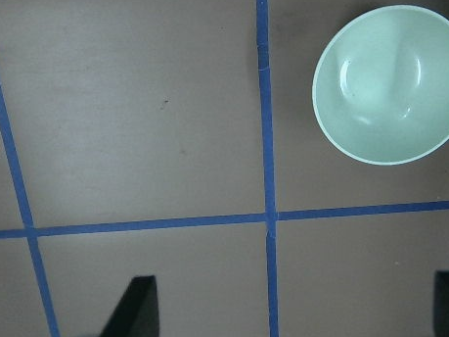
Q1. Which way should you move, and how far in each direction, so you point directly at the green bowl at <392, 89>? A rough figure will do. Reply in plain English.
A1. 11 centimeters to the right and 6 centimeters up in the gripper's own frame.

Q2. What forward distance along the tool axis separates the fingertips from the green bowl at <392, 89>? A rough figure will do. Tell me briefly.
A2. Roughly 27 centimeters.

